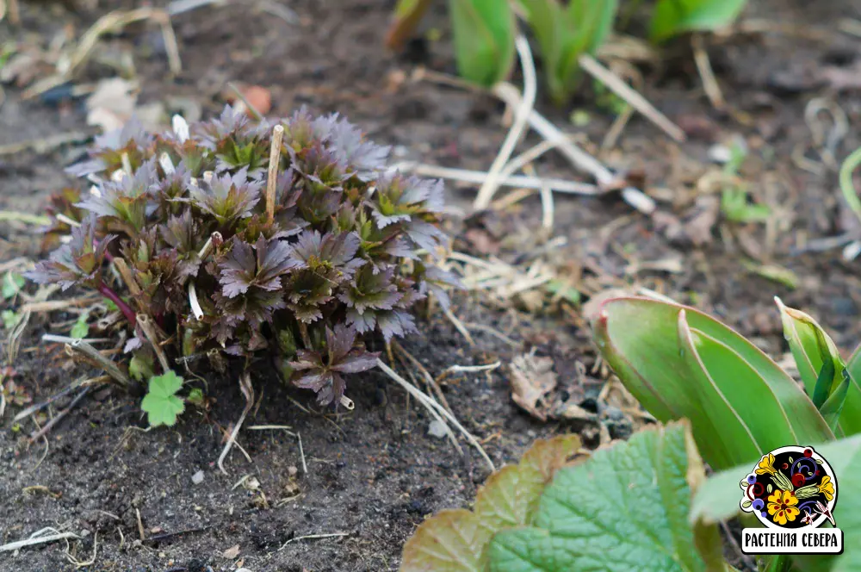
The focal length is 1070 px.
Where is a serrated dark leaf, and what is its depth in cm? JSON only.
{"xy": [75, 259], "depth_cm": 44.4}
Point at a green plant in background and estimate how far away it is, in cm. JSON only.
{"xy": [740, 194], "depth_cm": 68.5}
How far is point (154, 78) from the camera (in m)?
0.699
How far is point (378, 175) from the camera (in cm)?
47.5
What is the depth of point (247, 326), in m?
0.454
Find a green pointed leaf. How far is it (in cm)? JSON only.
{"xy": [705, 380], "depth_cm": 40.2}
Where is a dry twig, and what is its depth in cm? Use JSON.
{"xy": [516, 127], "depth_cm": 69.8}
